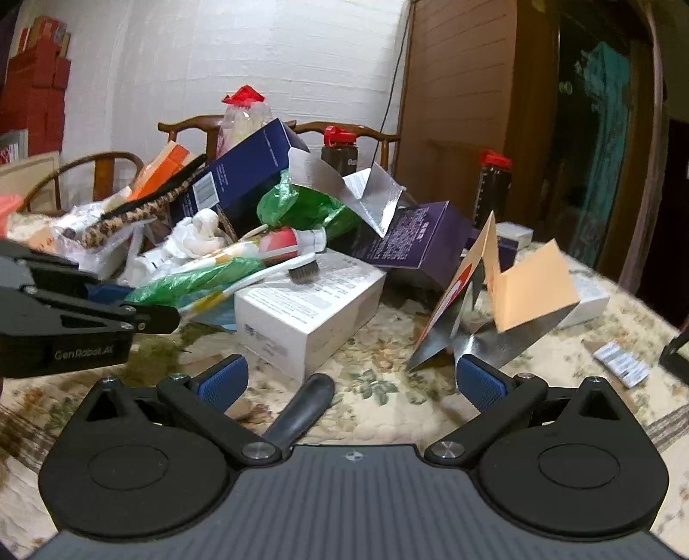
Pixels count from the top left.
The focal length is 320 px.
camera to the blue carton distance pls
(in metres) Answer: 0.293 m.
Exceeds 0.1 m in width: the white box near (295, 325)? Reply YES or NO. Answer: NO.
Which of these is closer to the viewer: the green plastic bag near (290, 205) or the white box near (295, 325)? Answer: The white box.
